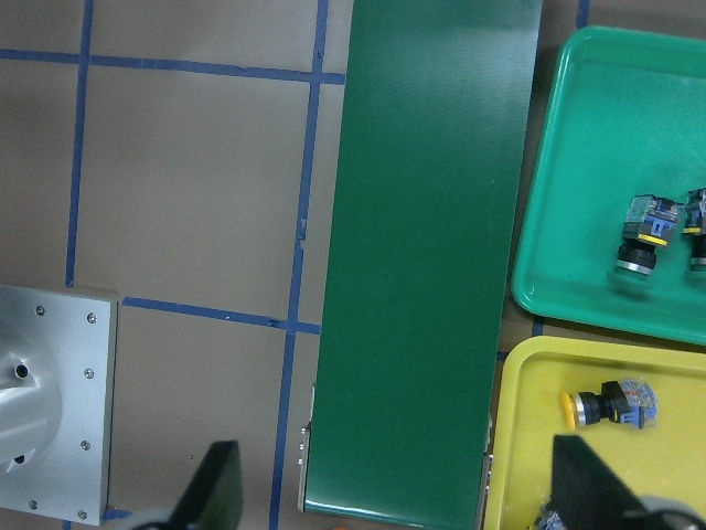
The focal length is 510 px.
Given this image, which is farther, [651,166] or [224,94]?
[224,94]

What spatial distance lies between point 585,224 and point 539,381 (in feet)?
0.504

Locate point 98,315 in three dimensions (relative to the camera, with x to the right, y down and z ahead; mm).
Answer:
(-275, 57, 538)

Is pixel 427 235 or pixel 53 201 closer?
pixel 427 235

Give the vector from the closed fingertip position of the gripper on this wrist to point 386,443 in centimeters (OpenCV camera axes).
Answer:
(1.3, 9.7, 28.3)

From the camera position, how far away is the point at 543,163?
1.469 ft

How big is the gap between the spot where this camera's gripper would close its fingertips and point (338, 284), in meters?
0.281

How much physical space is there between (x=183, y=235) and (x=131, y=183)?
7.8 cm

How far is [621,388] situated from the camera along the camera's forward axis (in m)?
0.456

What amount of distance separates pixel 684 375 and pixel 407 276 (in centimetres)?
27.8

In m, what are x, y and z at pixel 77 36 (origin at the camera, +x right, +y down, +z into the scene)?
(-0.294, -0.234, 0.529)

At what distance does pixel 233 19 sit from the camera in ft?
1.652

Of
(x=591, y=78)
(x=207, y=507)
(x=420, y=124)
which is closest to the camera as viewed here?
(x=207, y=507)

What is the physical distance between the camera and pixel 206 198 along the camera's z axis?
52.1cm

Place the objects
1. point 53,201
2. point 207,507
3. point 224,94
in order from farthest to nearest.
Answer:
point 53,201 → point 224,94 → point 207,507

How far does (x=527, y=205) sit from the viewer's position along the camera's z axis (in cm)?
45.3

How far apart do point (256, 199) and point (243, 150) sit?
0.165 ft

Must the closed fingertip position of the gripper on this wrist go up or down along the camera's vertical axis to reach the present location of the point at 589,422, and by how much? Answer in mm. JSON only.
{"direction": "down", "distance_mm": 83}

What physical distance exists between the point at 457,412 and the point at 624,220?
23.2 centimetres

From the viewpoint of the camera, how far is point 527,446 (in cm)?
49.4

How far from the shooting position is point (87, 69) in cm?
53.1

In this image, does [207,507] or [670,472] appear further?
[670,472]

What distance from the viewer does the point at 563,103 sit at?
0.452m

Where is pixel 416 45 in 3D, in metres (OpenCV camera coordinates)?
(0.046, -0.175, 0.414)

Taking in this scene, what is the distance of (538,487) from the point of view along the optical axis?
0.495 meters

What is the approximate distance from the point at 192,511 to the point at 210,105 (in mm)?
470

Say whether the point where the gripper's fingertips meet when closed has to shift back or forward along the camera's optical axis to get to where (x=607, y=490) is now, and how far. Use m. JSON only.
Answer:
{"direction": "back", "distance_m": 0.045}
